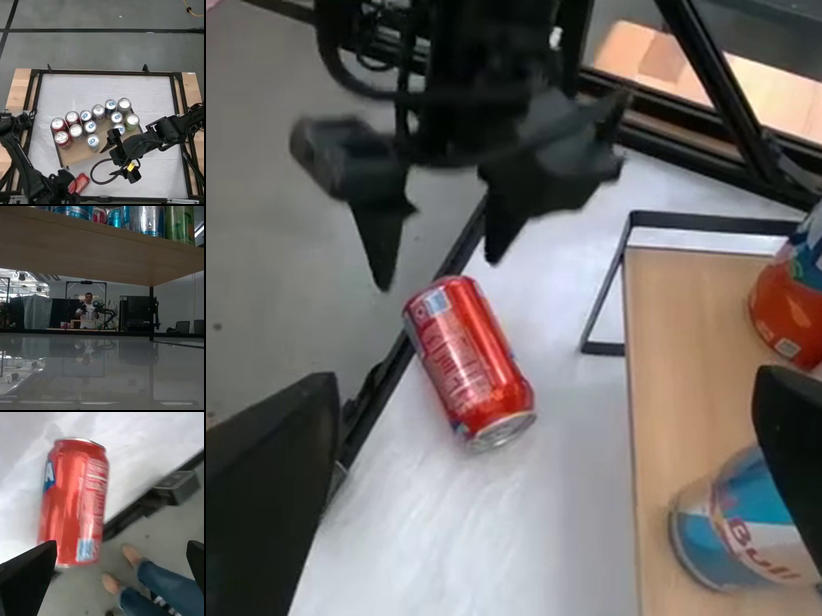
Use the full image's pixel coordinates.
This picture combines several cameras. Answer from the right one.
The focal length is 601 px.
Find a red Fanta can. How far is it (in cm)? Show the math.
Position in the image: (466, 360)
Edge pixels: (429, 286), (508, 439)
Size in the image = √((508 - 429)² + (439 - 286)²) = 172 px
Actual size ≈ 12.5 cm
Depth = focal length × actual size / size in the image = 601 × 12.5 / 172 = 43.7 cm
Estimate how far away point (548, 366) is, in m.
0.490
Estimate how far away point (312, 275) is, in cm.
148.4
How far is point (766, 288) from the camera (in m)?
0.320
